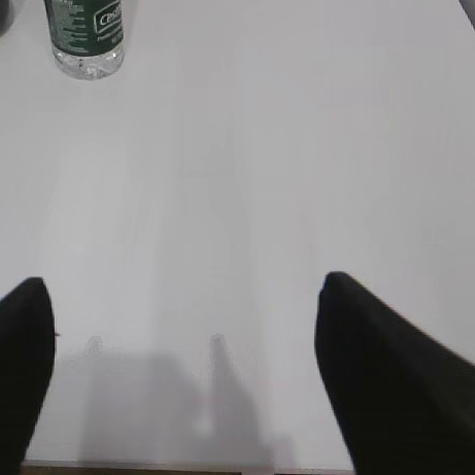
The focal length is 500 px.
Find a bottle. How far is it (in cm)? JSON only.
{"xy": [82, 8], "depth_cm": 35.7}
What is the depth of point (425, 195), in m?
0.359
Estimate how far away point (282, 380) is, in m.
0.285
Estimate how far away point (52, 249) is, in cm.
32.6
